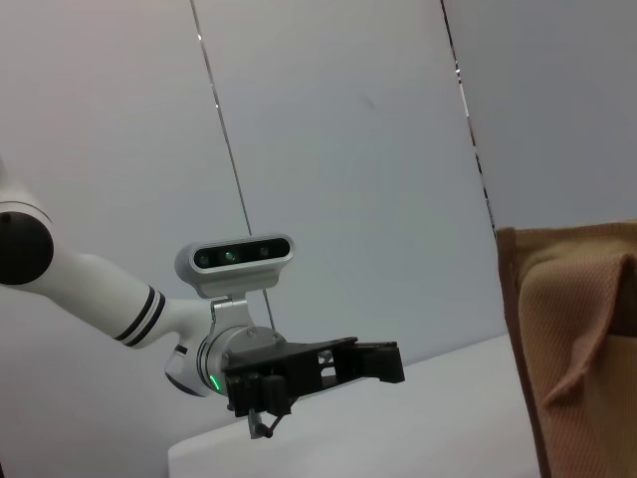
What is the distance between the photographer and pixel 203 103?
89.1 cm

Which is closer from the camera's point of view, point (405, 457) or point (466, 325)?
point (405, 457)

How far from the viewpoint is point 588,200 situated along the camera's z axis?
810 mm

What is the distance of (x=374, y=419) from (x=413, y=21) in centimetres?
61.1

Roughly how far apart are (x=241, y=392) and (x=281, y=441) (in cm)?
39.2

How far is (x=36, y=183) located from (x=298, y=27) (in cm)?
44.1

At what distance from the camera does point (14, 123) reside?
0.835m

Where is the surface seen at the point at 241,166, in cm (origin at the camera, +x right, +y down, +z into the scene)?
(-12.6, -11.1, 90.6)

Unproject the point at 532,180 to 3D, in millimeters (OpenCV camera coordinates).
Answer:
(308, -88, 898)

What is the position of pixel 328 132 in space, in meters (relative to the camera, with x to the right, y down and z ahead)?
(0.006, -0.167, 0.936)

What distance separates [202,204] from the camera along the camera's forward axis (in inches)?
35.20

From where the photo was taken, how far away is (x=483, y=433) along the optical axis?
693 mm

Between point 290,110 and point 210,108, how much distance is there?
11.9 centimetres

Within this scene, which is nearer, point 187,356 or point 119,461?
point 187,356

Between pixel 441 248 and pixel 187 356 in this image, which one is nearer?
pixel 187 356

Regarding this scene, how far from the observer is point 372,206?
3.136ft

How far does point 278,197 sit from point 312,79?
190mm

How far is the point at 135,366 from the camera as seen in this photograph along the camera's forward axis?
87.9cm

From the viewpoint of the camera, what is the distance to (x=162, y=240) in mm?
881

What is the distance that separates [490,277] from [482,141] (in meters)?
0.223

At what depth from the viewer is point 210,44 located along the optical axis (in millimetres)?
891
